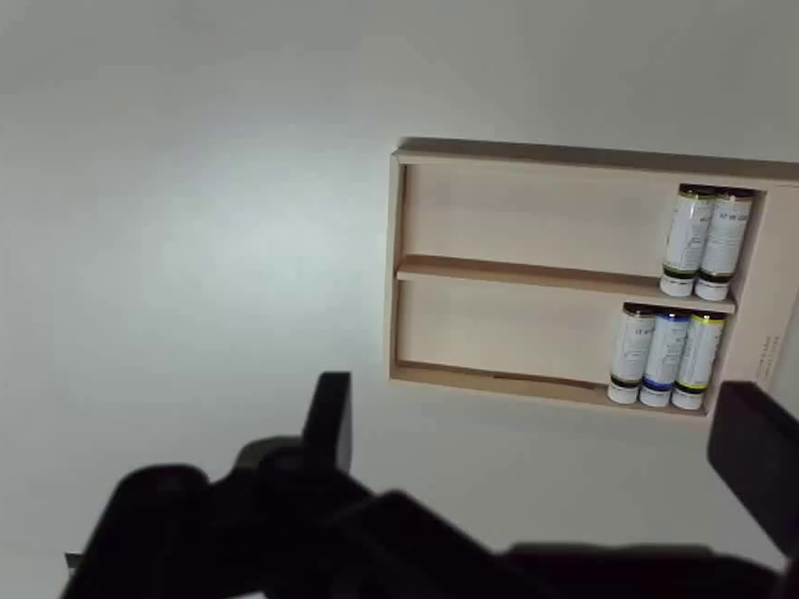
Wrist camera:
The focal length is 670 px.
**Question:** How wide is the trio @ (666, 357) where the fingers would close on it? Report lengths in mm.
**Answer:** Just about 71 millimeters.

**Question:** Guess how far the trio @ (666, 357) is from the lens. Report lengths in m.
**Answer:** 0.502 meters from the camera.

